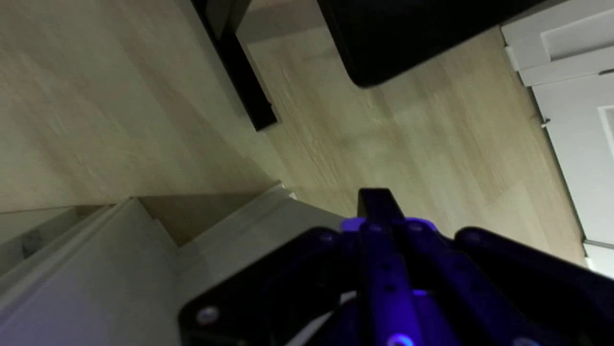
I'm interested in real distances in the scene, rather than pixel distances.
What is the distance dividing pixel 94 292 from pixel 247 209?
700 millimetres

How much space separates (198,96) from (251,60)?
20.0cm

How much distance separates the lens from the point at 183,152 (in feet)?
3.406

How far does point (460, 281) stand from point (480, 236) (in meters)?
0.034

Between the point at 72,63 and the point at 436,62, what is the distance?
119.2cm

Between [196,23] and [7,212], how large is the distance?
0.703 meters

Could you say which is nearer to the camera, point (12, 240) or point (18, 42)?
point (12, 240)

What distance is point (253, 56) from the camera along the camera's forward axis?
3.584 ft

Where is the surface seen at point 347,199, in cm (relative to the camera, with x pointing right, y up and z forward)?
(13.2, -9.2, 125.0)

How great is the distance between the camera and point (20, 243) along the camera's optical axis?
1.907 feet

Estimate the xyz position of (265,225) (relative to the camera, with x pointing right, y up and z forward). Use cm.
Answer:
(-11.4, -13.4, 91.8)

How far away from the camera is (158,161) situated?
3.334 ft

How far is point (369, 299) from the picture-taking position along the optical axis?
8.4cm

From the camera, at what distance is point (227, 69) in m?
0.996

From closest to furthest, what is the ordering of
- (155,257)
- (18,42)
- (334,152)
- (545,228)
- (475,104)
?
(155,257) → (18,42) → (334,152) → (475,104) → (545,228)

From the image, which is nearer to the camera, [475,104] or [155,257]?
[155,257]

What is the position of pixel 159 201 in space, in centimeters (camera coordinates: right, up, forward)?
(-43.9, -8.1, 102.6)

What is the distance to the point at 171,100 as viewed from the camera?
1.017 metres

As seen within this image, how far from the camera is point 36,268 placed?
1.150 feet

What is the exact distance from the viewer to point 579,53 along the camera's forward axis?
1261 mm

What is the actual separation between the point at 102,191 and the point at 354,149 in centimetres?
79.0

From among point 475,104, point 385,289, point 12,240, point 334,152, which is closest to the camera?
point 385,289
